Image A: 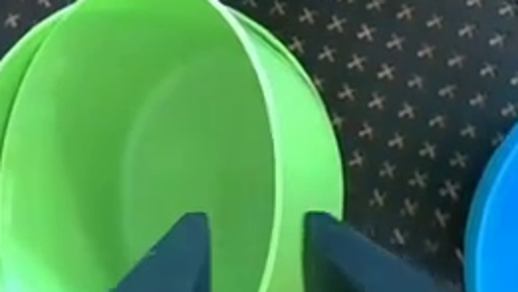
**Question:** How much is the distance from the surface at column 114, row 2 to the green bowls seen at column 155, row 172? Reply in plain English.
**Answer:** My estimate is 6.8 cm.

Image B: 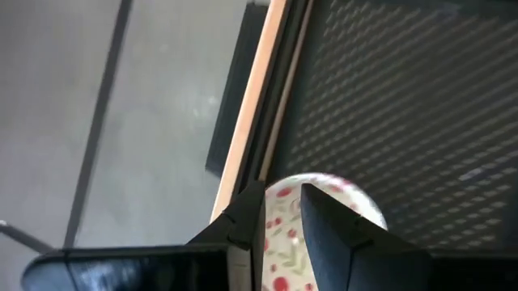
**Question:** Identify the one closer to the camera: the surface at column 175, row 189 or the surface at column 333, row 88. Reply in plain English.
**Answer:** Looks like the surface at column 333, row 88.

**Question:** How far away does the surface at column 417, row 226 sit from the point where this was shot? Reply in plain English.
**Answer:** Maybe 24.8 cm.

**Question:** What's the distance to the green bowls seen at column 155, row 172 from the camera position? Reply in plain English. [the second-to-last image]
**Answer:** Looks like 22.6 cm.

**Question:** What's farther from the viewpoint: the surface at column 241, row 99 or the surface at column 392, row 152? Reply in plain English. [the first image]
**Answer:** That would be the surface at column 392, row 152.

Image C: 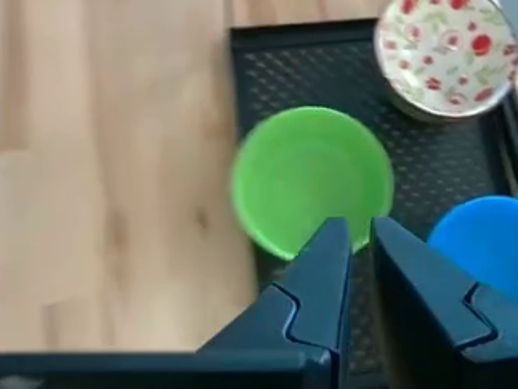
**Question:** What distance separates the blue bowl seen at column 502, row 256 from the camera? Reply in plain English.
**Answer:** I'd estimate 41.1 cm.

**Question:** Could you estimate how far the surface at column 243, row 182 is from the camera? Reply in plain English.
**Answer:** The camera is 40.1 cm from the surface at column 243, row 182.

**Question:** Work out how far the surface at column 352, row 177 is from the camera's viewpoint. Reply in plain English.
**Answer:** Roughly 43.2 cm from the viewpoint.

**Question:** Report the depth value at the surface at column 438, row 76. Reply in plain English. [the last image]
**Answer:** Roughly 44.3 cm.

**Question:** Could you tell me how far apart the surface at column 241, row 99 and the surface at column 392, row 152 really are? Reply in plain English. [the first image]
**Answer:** It's about 6.4 cm.

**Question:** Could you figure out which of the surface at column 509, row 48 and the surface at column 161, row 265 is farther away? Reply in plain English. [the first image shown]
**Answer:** It would be the surface at column 509, row 48.

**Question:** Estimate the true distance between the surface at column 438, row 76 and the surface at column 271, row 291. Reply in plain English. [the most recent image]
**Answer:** Close to 41.8 cm.

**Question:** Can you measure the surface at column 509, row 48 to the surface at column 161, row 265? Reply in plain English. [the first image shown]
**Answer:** 19.0 cm

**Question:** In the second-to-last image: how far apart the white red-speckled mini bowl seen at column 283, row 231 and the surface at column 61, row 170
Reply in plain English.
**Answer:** Looks like 168.6 cm.

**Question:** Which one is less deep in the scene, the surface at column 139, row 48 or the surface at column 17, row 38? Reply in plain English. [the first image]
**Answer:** the surface at column 139, row 48

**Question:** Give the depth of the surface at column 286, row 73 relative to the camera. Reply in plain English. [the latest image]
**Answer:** I'd estimate 46.9 cm.

